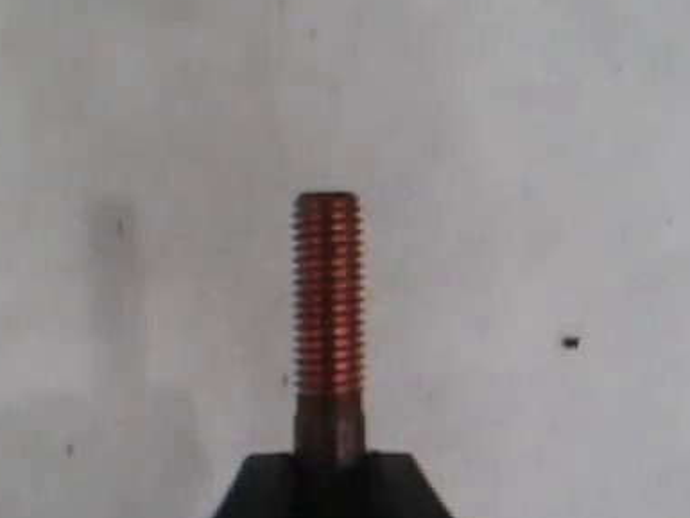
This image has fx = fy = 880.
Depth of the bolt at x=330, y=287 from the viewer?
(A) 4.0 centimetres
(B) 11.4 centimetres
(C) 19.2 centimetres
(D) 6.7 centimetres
B
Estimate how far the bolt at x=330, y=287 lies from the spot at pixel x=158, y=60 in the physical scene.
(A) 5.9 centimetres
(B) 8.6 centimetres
B
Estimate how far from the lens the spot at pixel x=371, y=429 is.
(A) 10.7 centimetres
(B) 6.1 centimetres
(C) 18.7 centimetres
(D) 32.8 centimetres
C
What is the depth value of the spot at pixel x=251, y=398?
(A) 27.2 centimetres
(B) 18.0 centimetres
B
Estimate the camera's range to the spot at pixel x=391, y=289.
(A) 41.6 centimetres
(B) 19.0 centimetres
B
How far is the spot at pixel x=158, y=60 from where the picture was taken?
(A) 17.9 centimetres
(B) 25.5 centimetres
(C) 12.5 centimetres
A
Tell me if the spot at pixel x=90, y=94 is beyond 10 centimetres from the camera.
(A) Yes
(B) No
A
